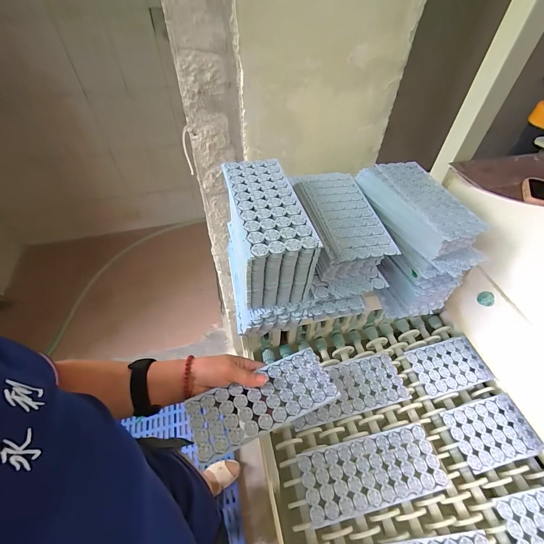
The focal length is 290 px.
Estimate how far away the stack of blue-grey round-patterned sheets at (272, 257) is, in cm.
42.0
